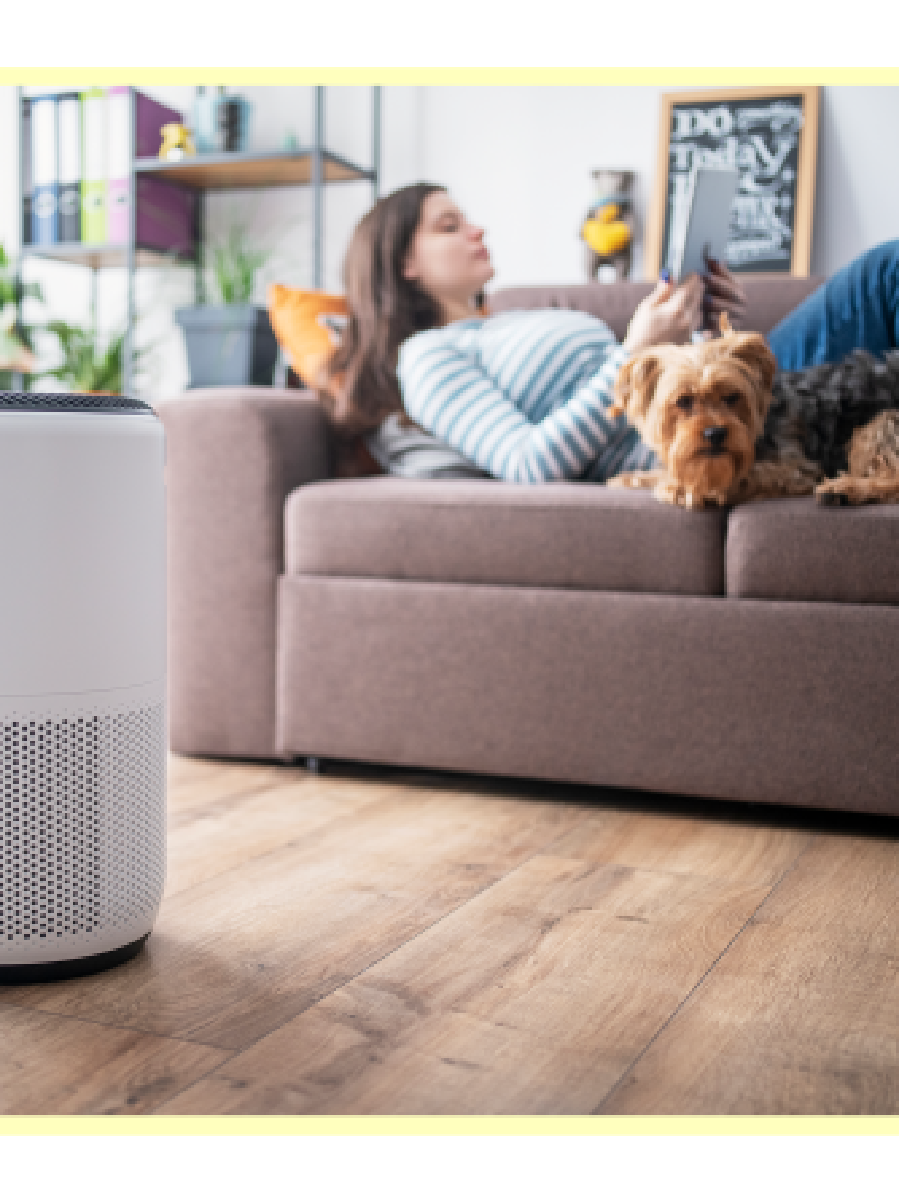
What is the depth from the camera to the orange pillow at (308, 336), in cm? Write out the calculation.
Opposite edges: (313, 289), (313, 390)
Real span across the view ≈ 19.8 cm
Span in the image = 390 − 289 = 101 px
Focal length ≈ 1380 px
Depth = focal length × real span / span in the image = 1380 × 19.8 / 101 = 270.5 cm
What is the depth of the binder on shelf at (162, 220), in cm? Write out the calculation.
Opposite edges: (166, 180), (166, 252)
Real span across the view ≈ 20.3 cm
Span in the image = 252 − 180 = 72 px
Depth = focal length × real span / span in the image = 1380 × 20.3 / 72 = 389.1 cm
